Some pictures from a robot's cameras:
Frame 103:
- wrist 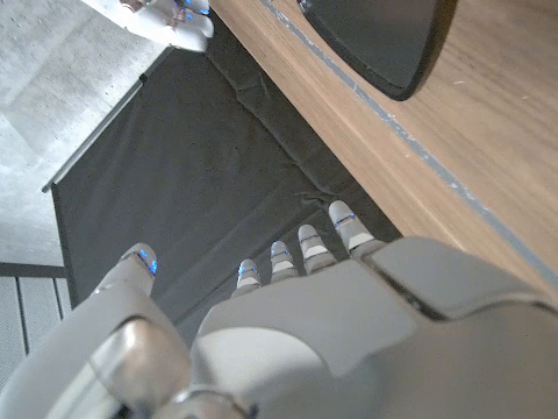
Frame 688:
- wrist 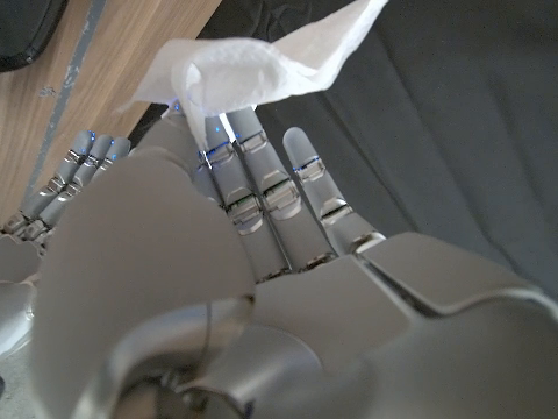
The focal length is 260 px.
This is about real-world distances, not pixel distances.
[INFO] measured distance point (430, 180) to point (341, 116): 203 mm.
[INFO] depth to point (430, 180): 539 mm.
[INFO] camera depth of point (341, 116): 513 mm.
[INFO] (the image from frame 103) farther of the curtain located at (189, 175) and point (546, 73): The curtain located at (189, 175).
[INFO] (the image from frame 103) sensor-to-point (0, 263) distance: 1061 mm.
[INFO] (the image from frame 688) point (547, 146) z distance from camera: 473 mm.
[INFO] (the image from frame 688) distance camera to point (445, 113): 477 mm.
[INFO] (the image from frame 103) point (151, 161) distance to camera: 775 mm.
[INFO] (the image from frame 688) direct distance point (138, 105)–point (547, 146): 734 mm.
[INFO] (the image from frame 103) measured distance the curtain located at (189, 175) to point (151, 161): 162 mm.
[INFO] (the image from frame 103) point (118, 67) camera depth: 853 mm.
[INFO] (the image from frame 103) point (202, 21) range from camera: 231 mm.
